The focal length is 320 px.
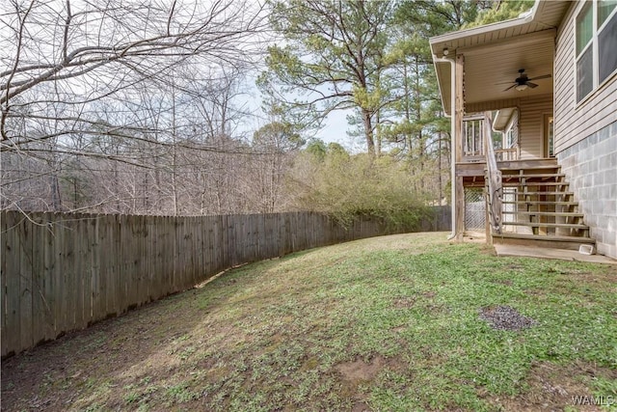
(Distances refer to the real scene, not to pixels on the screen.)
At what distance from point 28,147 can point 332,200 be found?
9.47m

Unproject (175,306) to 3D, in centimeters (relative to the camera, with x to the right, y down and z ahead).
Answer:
(-198, 150, 483)

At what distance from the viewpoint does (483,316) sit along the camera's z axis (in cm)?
266

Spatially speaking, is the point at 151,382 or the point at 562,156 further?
the point at 562,156

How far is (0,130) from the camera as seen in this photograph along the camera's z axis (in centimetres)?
243

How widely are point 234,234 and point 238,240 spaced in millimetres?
209

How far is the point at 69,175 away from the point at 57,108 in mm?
753

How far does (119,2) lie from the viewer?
248cm

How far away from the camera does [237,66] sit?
9.54ft

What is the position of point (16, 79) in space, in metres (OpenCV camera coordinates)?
(-2.36, -1.02, 2.62)

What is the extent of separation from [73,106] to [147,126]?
595 mm

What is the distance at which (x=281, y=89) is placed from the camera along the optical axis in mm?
14297

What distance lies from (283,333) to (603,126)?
461cm

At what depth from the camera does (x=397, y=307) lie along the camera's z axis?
3.10 m

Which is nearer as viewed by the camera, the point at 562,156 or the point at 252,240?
the point at 562,156

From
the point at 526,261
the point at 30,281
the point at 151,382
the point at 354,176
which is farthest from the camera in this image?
the point at 354,176

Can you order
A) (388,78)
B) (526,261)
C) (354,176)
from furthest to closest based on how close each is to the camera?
(388,78)
(354,176)
(526,261)

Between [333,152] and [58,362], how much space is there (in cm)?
1115

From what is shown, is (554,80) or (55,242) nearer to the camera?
(55,242)

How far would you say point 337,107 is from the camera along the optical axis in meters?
16.4

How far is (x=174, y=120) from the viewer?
10.8 feet

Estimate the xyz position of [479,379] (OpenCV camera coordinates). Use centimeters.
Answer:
(102, 104, 193)

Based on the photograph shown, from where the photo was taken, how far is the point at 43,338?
3557mm
